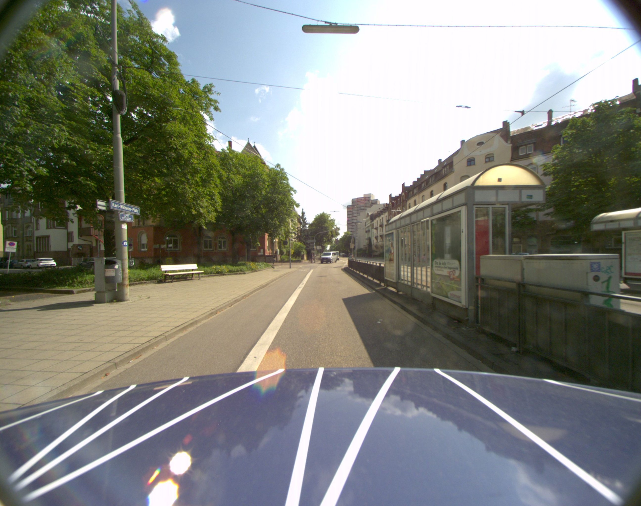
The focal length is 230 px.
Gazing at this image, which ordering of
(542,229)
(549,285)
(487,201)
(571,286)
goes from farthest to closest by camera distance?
(542,229) → (487,201) → (549,285) → (571,286)

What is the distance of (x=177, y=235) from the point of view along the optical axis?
30248 millimetres

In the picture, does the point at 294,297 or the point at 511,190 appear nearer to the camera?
the point at 511,190

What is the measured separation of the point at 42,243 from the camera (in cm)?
3985

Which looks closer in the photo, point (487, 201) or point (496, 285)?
point (496, 285)

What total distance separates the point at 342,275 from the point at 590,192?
810 inches

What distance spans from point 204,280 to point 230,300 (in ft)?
19.4

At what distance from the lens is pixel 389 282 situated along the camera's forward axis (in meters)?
8.52

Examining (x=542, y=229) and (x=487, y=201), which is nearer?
(x=487, y=201)

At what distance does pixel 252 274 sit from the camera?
17.1 meters

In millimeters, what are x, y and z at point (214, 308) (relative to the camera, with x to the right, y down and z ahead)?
(-3242, 1616, 6806)

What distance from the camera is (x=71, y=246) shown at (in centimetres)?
3919

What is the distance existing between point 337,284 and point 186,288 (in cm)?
724

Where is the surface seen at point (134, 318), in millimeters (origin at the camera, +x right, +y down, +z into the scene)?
(-4733, 1592, 5682)

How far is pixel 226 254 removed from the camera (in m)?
34.6

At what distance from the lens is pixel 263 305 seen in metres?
7.56

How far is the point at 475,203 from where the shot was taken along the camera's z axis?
3.92 meters

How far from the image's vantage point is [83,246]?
127 ft

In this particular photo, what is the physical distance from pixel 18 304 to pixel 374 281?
41.4 feet

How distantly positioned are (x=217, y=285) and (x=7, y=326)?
6.73 m

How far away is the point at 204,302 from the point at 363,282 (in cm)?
735

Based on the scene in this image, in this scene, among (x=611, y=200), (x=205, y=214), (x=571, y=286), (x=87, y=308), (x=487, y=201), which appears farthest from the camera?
(x=611, y=200)

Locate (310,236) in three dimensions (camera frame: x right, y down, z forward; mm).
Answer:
(-2641, -4735, 54778)
